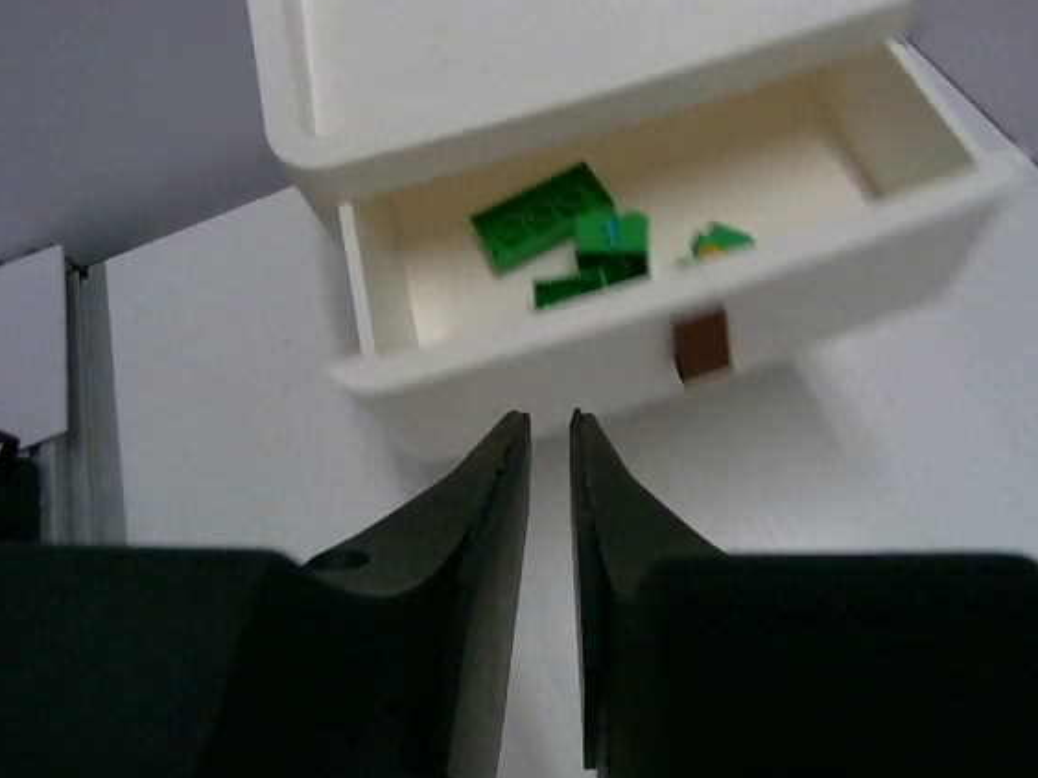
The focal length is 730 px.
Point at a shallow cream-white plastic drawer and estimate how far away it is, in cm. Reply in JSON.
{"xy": [832, 137], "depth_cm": 35.3}
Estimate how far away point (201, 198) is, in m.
0.622
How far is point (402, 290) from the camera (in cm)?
33.4
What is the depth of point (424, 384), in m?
0.251
